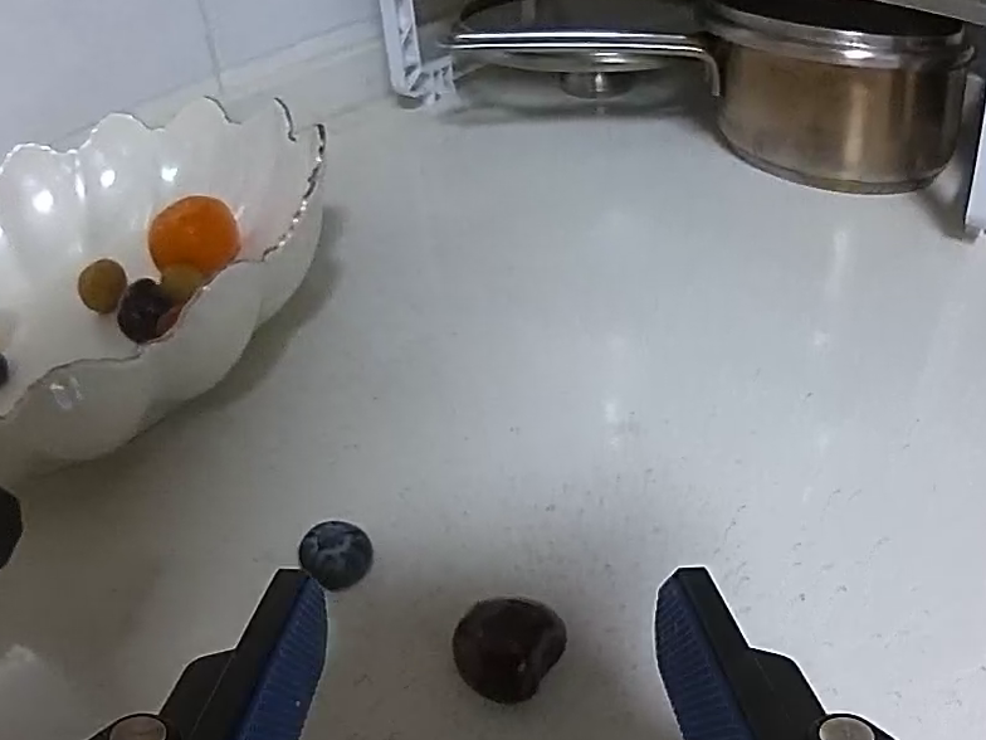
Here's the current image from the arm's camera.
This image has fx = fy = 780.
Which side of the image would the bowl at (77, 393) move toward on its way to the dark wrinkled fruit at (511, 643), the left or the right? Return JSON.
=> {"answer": "right"}
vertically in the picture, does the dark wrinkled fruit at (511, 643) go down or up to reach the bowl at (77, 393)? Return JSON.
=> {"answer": "up"}
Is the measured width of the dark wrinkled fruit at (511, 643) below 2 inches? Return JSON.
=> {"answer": true}
